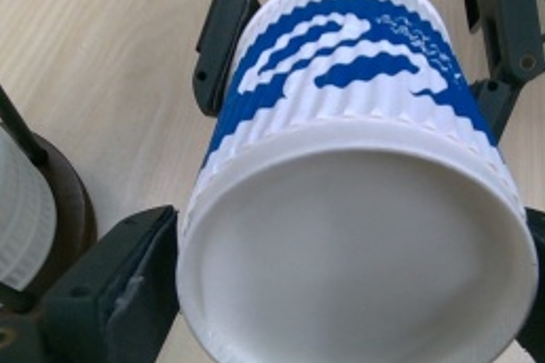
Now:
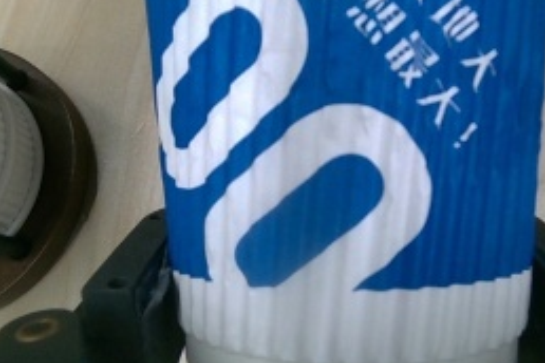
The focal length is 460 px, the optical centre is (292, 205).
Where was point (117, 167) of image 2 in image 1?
hidden
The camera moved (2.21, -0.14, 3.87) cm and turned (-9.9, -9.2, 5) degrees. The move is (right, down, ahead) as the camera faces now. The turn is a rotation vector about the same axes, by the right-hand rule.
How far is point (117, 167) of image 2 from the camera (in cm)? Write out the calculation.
Same point in image 1: hidden, so can't triangulate
Depth: about 17.5 cm
